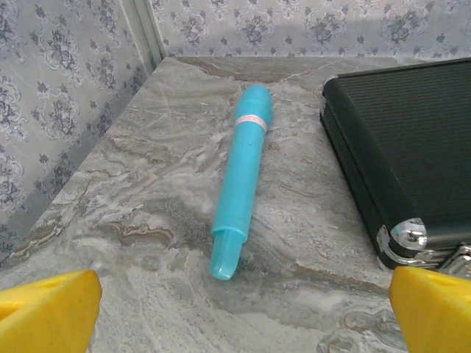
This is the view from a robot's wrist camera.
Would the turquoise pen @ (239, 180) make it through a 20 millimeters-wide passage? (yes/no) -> no
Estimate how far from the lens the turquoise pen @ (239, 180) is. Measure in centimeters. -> about 27.3 centimeters
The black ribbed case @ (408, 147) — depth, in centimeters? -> about 23.1 centimeters
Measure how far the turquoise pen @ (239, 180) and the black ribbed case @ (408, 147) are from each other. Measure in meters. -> about 0.145 meters
